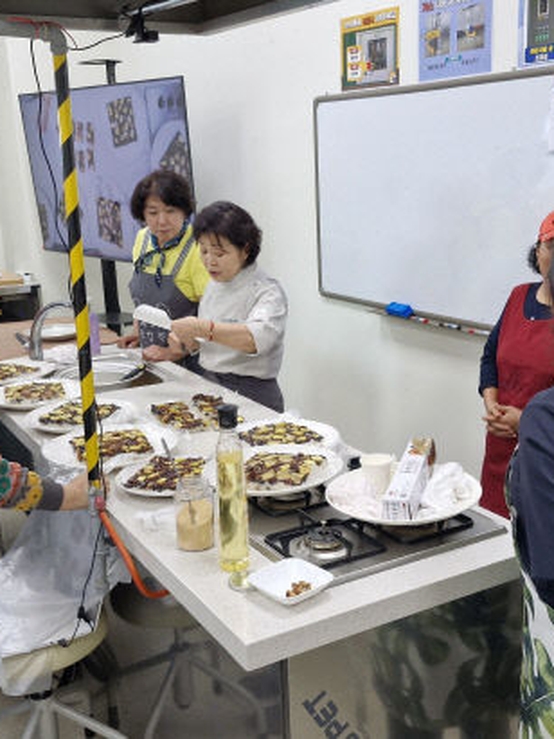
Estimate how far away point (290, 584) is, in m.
1.349
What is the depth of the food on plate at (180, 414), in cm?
226.4
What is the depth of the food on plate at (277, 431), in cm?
201.8
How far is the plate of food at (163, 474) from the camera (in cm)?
179.6
